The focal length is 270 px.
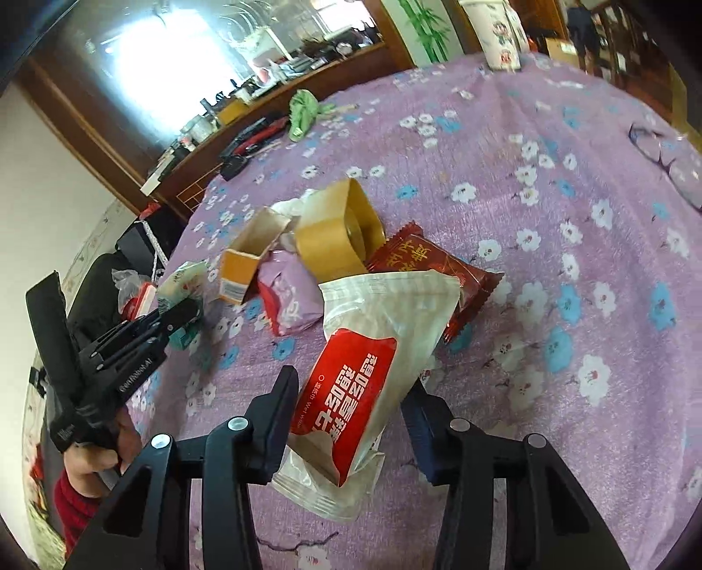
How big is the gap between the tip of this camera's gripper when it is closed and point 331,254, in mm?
65

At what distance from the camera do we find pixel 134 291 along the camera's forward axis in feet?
3.055

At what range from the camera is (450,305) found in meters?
0.102

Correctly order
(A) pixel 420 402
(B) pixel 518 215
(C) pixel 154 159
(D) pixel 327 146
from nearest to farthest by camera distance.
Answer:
(A) pixel 420 402 → (B) pixel 518 215 → (D) pixel 327 146 → (C) pixel 154 159

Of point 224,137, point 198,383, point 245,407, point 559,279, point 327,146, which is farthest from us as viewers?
point 224,137

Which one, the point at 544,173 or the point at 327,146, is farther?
the point at 327,146

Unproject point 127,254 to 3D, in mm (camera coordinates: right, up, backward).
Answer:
(-1045, 232, -956)

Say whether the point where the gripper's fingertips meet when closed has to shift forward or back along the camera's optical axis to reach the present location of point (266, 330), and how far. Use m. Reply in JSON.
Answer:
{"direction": "forward", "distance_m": 0.083}

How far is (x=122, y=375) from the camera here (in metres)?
0.125

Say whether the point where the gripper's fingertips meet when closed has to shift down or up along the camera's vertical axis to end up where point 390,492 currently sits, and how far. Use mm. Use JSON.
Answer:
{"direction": "down", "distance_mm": 62}

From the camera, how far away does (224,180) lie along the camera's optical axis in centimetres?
51.9

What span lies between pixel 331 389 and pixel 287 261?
98 mm

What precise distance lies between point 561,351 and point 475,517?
4.27 inches

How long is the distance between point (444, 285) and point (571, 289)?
9.2 cm

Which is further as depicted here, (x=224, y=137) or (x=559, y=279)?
(x=224, y=137)

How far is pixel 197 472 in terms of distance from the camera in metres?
0.060

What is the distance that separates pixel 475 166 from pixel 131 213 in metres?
1.903

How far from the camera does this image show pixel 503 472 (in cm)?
5.8

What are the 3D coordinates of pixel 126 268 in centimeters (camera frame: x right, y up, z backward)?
(-108.1, 16.5, -98.8)

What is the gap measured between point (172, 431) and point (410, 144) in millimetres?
406

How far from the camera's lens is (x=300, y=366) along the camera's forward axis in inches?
7.07

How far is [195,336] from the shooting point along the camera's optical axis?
10.29 inches

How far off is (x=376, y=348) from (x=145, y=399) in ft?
1.091

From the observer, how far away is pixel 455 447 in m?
0.067

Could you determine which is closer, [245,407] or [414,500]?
[414,500]

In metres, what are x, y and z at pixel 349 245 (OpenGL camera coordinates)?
(0.002, 0.030, -0.139)

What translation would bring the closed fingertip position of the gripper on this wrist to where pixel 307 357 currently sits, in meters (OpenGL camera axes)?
(-0.027, -0.001, -0.051)
